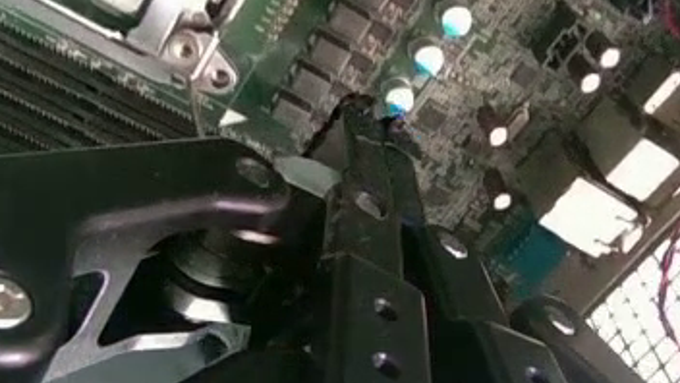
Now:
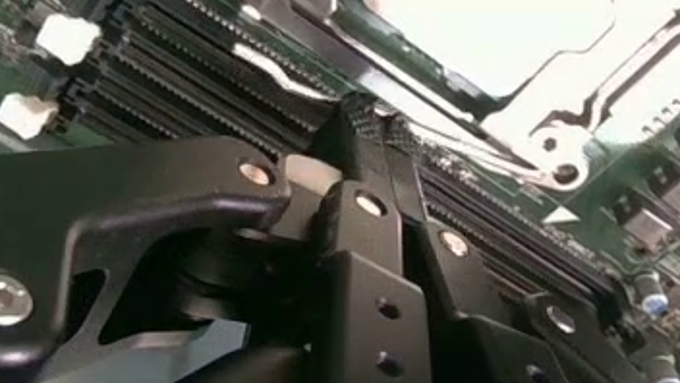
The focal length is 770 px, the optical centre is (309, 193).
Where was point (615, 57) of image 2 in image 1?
out of view
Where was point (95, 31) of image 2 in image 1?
out of view
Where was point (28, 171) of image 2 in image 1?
on the gripper
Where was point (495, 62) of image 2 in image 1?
out of view
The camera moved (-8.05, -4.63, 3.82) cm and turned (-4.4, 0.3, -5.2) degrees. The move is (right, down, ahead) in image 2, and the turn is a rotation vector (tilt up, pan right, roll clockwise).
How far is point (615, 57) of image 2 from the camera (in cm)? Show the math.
In image 1: out of view, so can't triangulate
Depth by eye: about 15.1 cm
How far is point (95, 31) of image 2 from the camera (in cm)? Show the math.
In image 1: out of view, so can't triangulate
Depth by eye: about 14.3 cm
